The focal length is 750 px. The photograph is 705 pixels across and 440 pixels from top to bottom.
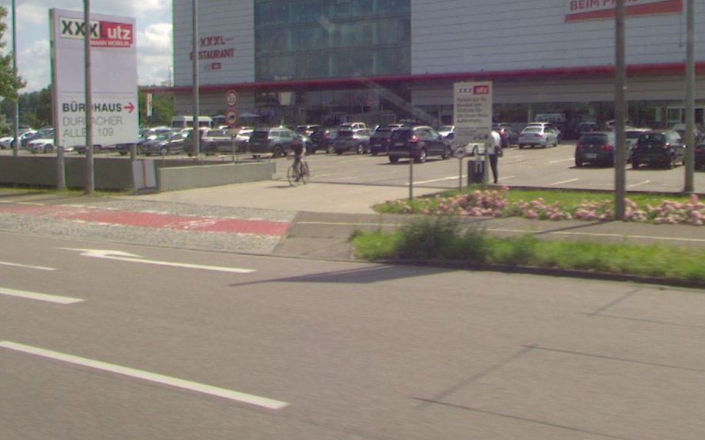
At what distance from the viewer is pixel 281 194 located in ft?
74.2

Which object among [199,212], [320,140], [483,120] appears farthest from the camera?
[320,140]

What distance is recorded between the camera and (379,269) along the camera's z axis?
34.0ft

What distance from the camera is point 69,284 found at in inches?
379

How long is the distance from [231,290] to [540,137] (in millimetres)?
42057

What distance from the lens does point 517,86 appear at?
7730 cm

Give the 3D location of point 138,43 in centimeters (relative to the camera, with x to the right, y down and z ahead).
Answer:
(-743, -597, 2658)

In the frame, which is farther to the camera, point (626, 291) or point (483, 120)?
point (483, 120)

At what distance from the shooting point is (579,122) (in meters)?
74.3

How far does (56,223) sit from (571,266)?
40.0 ft

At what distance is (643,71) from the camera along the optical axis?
6444cm

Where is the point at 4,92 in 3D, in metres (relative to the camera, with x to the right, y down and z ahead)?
(-14.13, -5.09, 31.71)

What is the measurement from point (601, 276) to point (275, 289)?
155 inches

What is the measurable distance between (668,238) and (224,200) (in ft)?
41.8

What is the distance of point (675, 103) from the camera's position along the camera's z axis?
6865 centimetres

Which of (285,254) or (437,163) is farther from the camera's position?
(437,163)

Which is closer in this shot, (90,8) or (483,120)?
(483,120)

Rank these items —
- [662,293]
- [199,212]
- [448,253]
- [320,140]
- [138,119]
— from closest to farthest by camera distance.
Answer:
[662,293]
[448,253]
[199,212]
[138,119]
[320,140]

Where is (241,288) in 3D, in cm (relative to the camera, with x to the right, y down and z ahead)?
(-128, 75, 908)

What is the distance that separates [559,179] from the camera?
2654cm

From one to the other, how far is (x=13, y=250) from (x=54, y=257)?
144 centimetres

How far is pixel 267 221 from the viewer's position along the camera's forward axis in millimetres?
16471

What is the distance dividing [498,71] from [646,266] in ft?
217
